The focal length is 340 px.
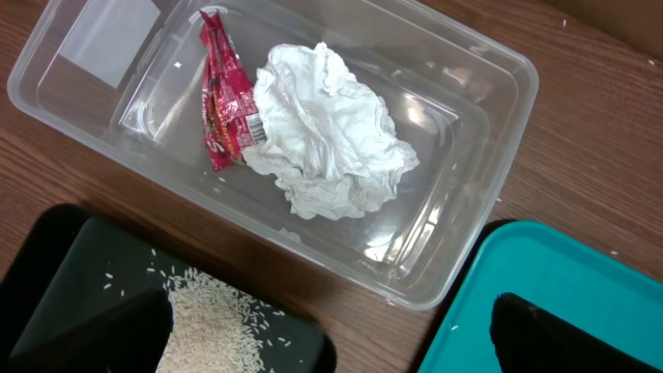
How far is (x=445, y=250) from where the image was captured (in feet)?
0.773

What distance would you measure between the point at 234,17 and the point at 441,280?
1.021ft

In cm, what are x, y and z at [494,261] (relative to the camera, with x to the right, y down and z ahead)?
(15.2, 6.9, 31.5)

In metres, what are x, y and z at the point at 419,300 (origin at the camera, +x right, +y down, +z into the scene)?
(0.054, 0.071, 0.211)

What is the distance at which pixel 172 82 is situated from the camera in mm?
324

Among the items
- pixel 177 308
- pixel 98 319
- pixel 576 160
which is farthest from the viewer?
pixel 576 160

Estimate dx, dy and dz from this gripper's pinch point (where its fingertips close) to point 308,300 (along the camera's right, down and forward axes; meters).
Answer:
(-0.022, 0.071, 0.216)

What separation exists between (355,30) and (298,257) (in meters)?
0.219

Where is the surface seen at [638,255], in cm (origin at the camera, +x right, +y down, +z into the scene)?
(29.5, 6.5, 32.1)

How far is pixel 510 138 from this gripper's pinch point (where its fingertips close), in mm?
185

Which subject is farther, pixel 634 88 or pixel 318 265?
pixel 634 88

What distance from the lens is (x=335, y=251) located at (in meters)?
0.312

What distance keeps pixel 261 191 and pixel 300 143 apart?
0.061 m

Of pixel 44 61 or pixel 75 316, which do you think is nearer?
pixel 44 61

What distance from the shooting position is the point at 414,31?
0.267 metres

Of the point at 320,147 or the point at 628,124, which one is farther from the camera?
the point at 628,124

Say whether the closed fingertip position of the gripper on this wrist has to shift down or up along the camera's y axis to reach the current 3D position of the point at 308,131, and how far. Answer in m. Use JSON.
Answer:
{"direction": "up", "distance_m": 0.083}

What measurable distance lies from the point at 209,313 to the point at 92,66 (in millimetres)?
234

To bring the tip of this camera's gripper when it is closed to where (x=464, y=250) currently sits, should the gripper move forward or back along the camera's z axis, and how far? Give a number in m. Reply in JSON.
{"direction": "forward", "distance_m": 0.115}

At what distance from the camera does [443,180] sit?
32.1 cm

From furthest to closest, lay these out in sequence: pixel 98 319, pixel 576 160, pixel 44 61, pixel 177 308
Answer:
pixel 576 160 > pixel 177 308 > pixel 44 61 > pixel 98 319

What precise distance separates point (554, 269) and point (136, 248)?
0.392m

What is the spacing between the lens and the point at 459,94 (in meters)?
0.322

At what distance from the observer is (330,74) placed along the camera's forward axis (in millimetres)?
308

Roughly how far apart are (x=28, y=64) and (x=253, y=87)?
0.160 metres

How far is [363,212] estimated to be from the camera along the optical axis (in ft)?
0.993

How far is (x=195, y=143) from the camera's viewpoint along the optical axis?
0.319 meters
